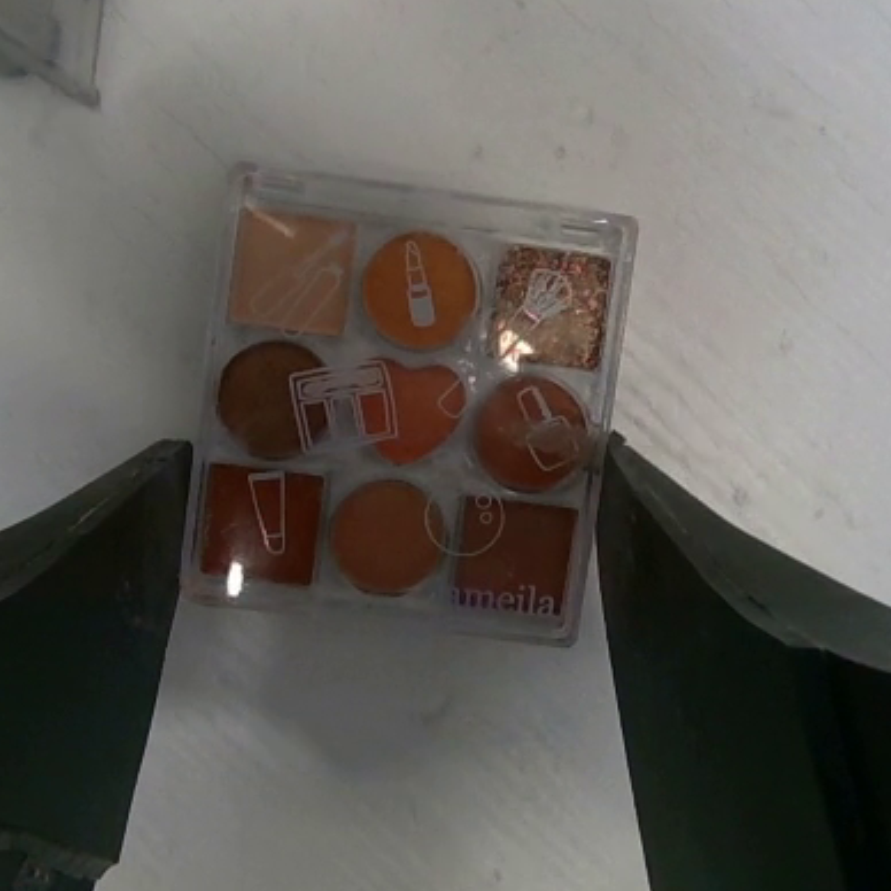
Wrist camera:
Measured across, the palette comes to 63 mm.
The range from the camera to the palette is 140 mm.
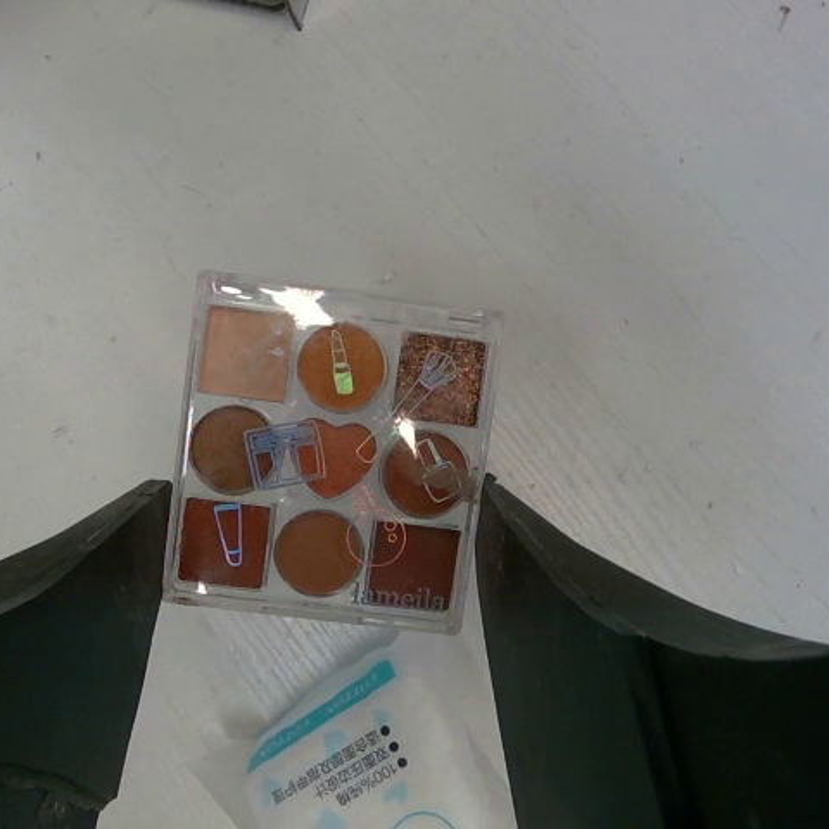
Measured across, the square eyeshadow palette comes to 65 mm.
The range from the camera to the square eyeshadow palette is 145 mm.
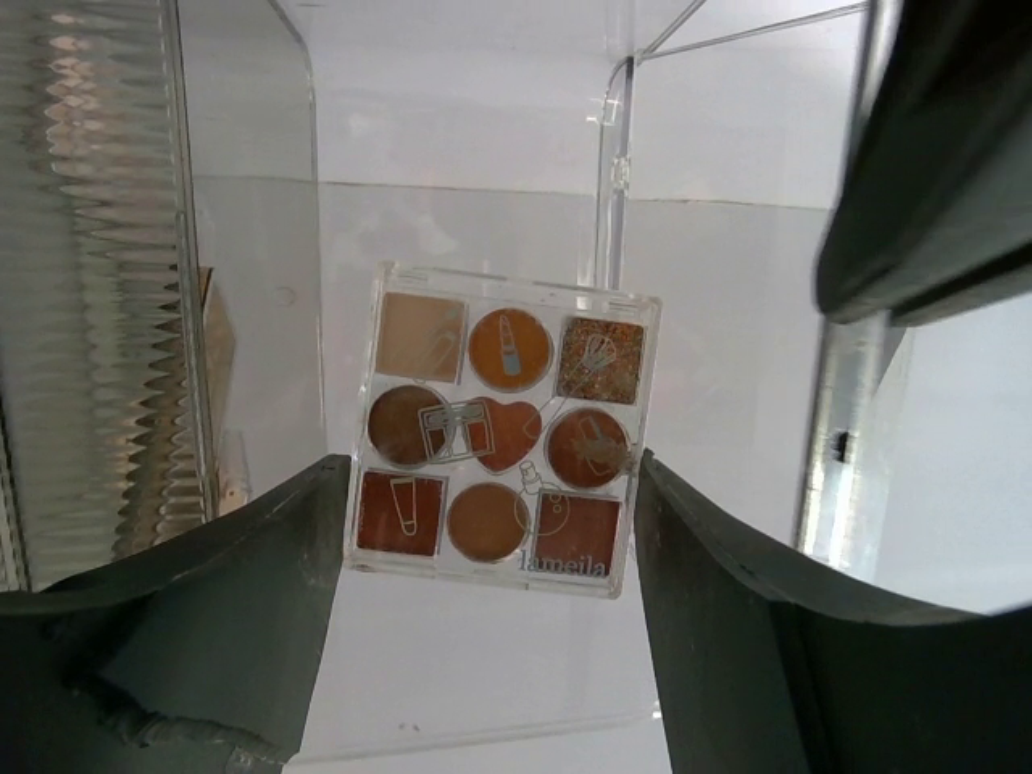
The range from the camera to the square eyeshadow palette is 144 mm.
